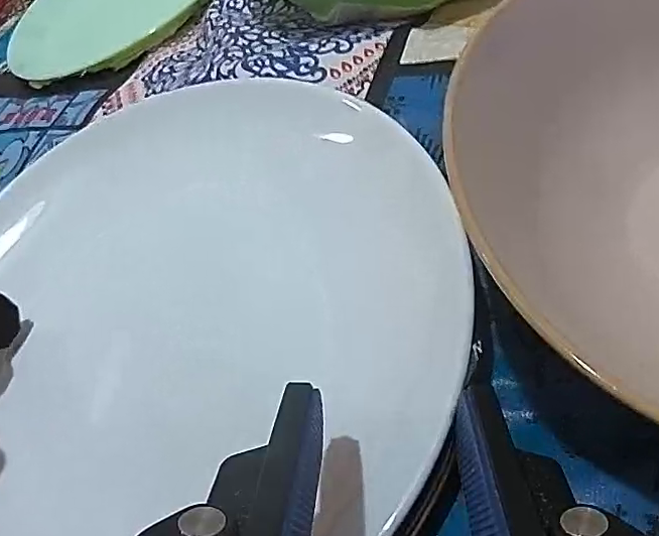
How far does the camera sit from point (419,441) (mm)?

approximately 120 mm

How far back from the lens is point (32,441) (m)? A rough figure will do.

approximately 0.17 m

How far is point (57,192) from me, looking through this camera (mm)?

approximately 212 mm

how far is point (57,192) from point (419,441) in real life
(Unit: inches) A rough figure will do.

approximately 6 in

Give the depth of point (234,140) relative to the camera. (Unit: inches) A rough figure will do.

approximately 8 in

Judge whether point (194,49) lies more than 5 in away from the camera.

yes

